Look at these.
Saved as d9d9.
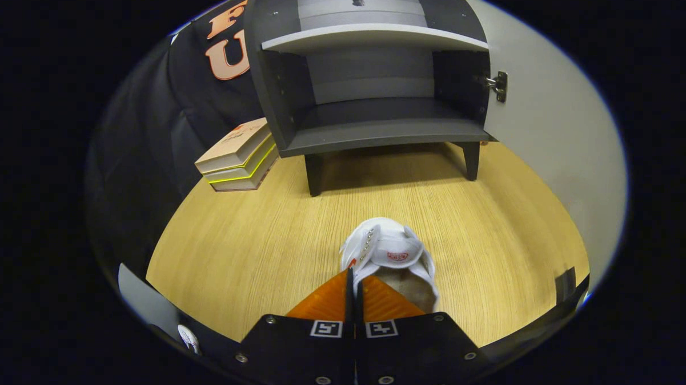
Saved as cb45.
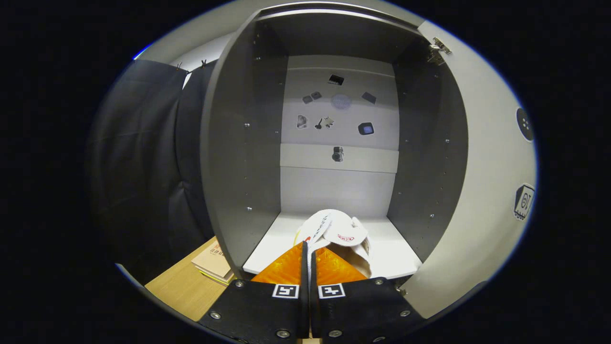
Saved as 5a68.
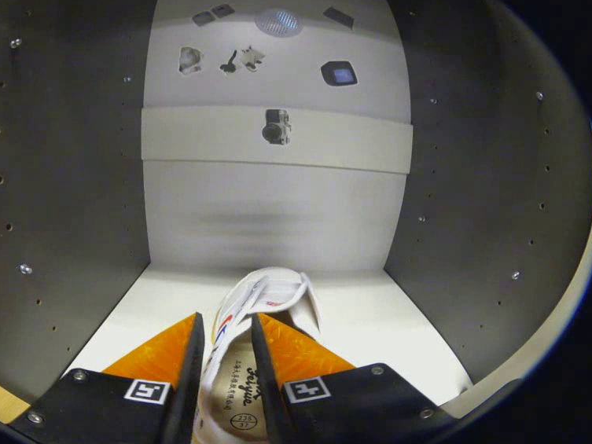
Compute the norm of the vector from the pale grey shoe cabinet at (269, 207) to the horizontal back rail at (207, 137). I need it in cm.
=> 12.0
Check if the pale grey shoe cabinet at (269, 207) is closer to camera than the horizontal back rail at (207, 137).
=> nope
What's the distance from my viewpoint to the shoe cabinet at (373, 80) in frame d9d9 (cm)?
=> 40.8
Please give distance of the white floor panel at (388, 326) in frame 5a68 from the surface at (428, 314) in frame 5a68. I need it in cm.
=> 5.4
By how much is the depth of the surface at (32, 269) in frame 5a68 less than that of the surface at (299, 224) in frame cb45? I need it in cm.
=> 30.2
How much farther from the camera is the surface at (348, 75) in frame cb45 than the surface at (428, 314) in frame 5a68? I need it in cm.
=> 11.9
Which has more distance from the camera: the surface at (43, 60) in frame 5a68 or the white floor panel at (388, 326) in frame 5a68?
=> white floor panel at (388, 326) in frame 5a68
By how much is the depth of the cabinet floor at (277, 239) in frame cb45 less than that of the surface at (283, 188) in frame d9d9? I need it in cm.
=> 6.4
